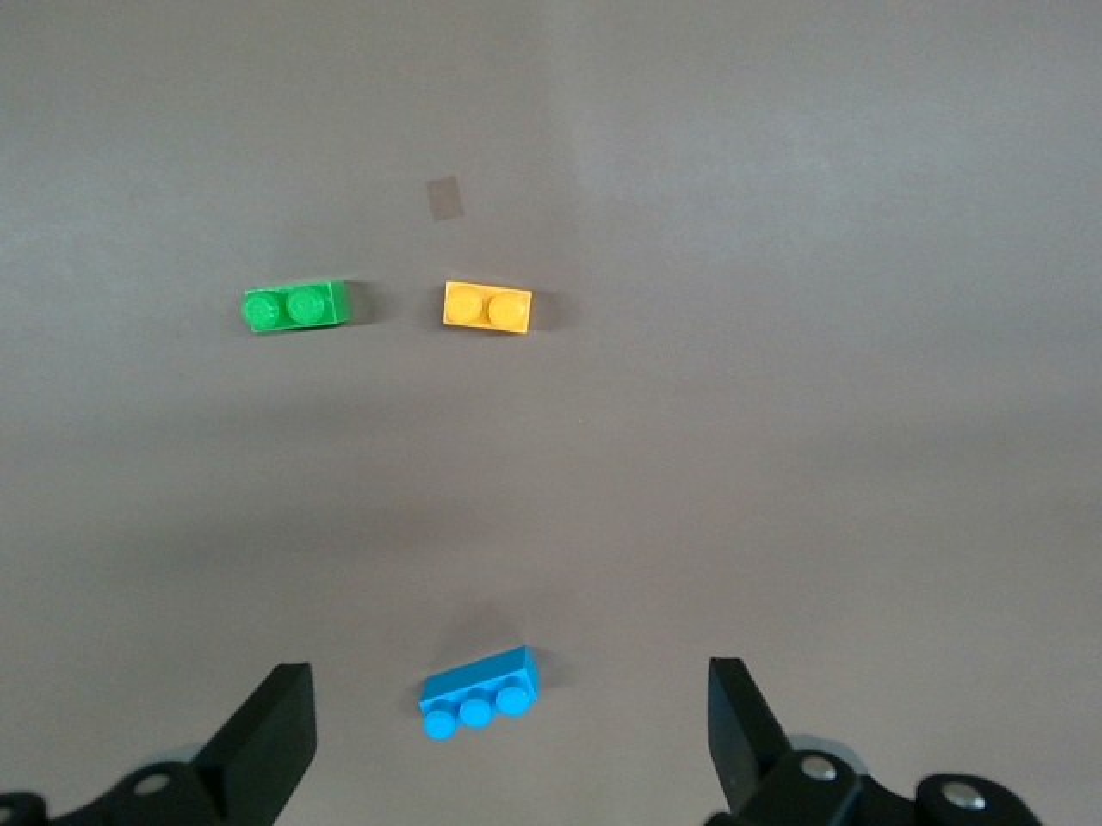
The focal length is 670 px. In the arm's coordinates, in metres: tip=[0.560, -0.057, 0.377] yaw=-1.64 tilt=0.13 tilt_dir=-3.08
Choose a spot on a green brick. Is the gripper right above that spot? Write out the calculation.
Green brick: at (298, 308)
Going straight down, the gripper lands at: (535, 394)
Offset right in the picture: about -0.164 m
Offset up in the picture: about 0.076 m
Picture right, in the arm's axes = (cos(yaw), sin(yaw)) = (cos(-1.64), sin(-1.64)) = (-0.069, -0.998)
Picture up, in the arm's axes = (-sin(yaw), cos(yaw)) = (0.998, -0.069)
Move = offset right * picture right + offset up * picture up = -0.164 * (-0.069, -0.998) + 0.076 * (0.998, -0.069) = (0.087, 0.158) m
New position = tip + move = (0.560, -0.057) + (0.087, 0.158) = (0.647, 0.101) m
Distance to move = sqrt(0.087^2 + 0.158^2) = 0.180 m
Lined up (within 0.02 m)? 0.180 >= 0.02, so no
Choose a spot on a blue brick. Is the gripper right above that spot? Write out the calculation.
Blue brick: at (479, 692)
Going straight down, the gripper lands at: (535, 394)
Offset right in the picture: about -0.053 m
Offset up in the picture: about -0.240 m
Picture right, in the arm's axes = (cos(yaw), sin(yaw)) = (cos(-1.64), sin(-1.64)) = (-0.069, -0.998)
Picture up, in the arm's axes = (-sin(yaw), cos(yaw)) = (0.998, -0.069)
Move = offset right * picture right + offset up * picture up = -0.053 * (-0.069, -0.998) + (-0.240) * (0.998, -0.069) = (-0.236, 0.069) m
New position = tip + move = (0.560, -0.057) + (-0.236, 0.069) = (0.324, 0.012) m
Distance to move = sqrt((-0.236)^2 + 0.069^2) = 0.246 m
Lined up (within 0.02 m)? 0.246 >= 0.02, so no
